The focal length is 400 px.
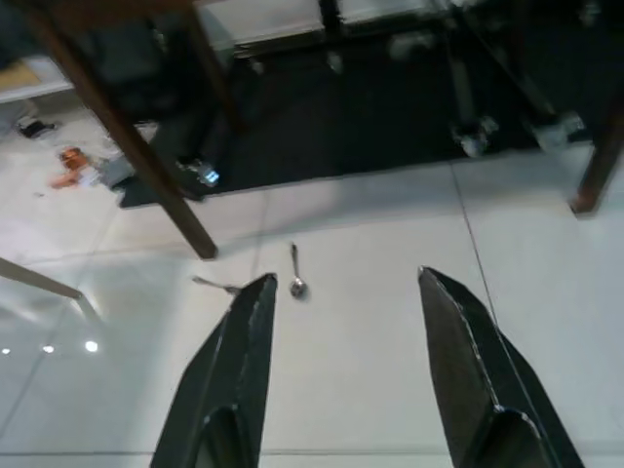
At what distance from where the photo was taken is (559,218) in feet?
2.941

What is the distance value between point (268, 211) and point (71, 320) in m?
0.577

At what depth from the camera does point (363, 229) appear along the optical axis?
994 millimetres

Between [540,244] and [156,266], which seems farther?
[156,266]

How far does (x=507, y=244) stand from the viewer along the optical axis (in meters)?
0.883

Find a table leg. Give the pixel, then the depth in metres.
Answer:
(147, 157), 0.816 metres

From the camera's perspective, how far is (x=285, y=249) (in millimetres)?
1007

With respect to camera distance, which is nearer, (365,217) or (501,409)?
(501,409)

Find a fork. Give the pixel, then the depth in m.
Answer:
[216,285], 0.983 m

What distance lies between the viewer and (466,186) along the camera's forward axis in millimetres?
1012

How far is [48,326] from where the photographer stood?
40.09 inches

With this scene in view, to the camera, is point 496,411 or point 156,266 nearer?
point 496,411

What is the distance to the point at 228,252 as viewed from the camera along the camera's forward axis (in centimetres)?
104.4

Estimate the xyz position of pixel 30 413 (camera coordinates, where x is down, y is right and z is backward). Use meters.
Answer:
(0.404, -0.629, -0.879)

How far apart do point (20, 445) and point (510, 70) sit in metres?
1.496

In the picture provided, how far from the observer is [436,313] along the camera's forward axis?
9.9 centimetres

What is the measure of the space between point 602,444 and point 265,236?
78.9cm

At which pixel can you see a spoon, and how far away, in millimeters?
(297,283), 915 millimeters

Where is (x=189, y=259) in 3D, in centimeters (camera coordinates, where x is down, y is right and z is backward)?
(7.4, -33.1, -105.6)

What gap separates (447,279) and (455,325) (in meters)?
0.016
